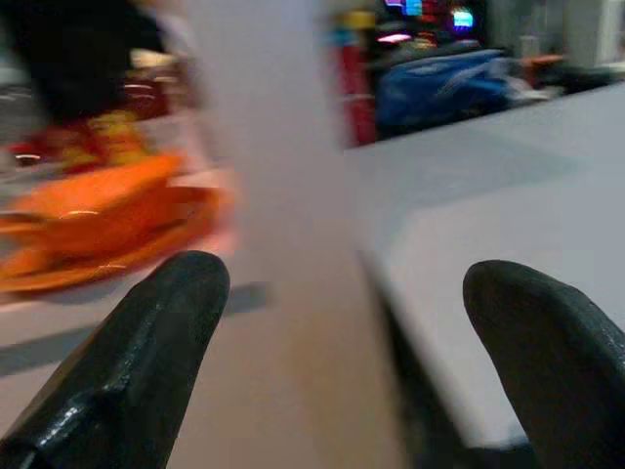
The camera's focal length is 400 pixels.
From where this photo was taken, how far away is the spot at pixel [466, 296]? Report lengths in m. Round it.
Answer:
0.10 meters
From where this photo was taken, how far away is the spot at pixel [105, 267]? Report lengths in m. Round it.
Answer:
0.33 meters
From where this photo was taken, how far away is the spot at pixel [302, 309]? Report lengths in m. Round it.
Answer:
0.34 meters
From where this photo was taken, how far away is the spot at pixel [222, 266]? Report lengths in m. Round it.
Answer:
0.10 meters
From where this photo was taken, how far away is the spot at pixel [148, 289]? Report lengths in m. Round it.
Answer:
0.07 meters
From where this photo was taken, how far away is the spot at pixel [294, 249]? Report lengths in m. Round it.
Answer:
0.32 meters
